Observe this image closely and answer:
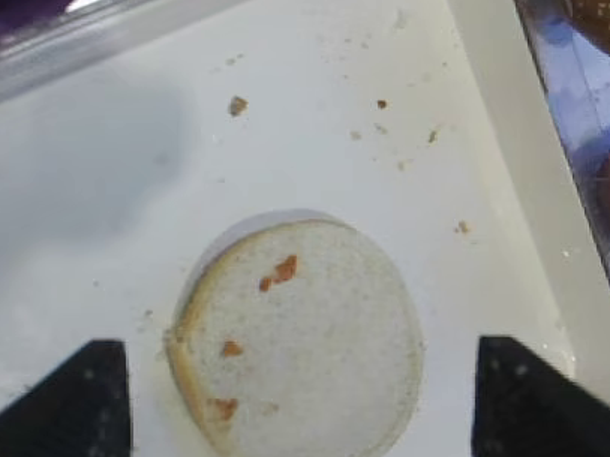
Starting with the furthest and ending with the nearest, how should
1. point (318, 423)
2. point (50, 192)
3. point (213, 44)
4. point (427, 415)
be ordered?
point (427, 415)
point (318, 423)
point (213, 44)
point (50, 192)

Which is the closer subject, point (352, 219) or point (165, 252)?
point (165, 252)

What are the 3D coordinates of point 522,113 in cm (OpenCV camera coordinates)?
(8.6, -4.6, 29.2)

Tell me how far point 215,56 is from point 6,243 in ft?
0.29

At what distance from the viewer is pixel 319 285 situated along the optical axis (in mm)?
255

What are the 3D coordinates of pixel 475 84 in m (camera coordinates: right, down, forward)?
(0.069, -0.058, 0.298)

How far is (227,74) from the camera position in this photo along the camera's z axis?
0.24 meters

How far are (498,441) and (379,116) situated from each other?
0.18 m

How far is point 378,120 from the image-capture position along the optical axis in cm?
27.4

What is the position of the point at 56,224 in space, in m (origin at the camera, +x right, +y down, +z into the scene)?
(-0.074, -0.001, 0.217)

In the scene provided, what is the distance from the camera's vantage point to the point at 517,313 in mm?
313

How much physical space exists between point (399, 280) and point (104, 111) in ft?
0.41

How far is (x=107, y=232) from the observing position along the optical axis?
224 mm

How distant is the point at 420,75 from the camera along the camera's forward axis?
283 millimetres

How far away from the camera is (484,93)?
0.30 metres

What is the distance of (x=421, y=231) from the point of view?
0.29m

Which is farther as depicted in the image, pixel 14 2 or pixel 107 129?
pixel 107 129

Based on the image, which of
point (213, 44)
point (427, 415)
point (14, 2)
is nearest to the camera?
point (14, 2)

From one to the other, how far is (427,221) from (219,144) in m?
0.09

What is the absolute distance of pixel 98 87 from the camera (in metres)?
0.22

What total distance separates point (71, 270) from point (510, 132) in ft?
0.59

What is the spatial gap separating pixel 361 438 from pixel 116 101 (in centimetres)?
14.8

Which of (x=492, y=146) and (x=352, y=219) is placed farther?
(x=492, y=146)
